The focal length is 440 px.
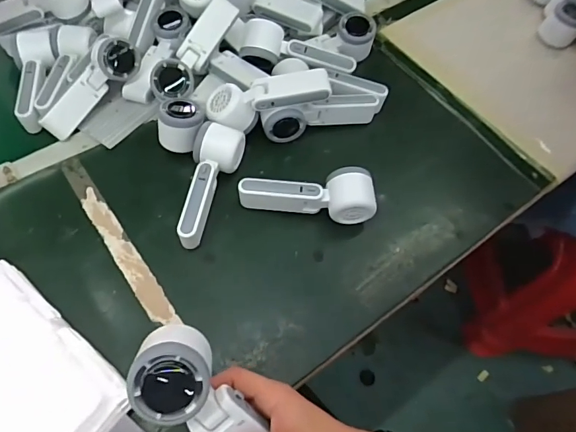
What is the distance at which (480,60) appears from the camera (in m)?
0.772

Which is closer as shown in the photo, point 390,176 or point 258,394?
point 258,394

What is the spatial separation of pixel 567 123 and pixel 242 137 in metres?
0.515

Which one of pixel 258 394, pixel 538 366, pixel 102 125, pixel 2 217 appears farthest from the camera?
pixel 538 366

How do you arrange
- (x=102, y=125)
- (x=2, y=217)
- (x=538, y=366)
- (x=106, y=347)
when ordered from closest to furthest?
1. (x=106, y=347)
2. (x=2, y=217)
3. (x=102, y=125)
4. (x=538, y=366)

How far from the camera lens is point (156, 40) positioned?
0.670 m

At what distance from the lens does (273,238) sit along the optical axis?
0.541 m

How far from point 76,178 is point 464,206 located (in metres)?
0.520

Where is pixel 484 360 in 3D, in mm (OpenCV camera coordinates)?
(548, 403, 1249)

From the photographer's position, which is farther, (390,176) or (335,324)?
(390,176)

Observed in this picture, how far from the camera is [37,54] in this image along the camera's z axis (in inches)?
24.32

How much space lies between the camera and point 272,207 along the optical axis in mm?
543

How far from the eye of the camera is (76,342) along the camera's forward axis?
0.434 m

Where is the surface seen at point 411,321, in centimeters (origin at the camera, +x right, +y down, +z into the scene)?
(33.1, 28.3, 119.1)

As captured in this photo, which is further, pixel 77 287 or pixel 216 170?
pixel 216 170

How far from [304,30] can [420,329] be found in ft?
2.780

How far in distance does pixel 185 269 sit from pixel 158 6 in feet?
1.381

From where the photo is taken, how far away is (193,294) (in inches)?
19.63

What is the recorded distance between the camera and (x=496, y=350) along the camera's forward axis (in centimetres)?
118.0

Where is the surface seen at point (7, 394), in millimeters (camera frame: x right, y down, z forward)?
(-263, 168, 401)

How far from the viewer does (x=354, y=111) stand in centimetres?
61.9

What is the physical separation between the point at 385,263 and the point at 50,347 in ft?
1.254

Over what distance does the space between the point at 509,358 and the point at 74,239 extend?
1139 mm
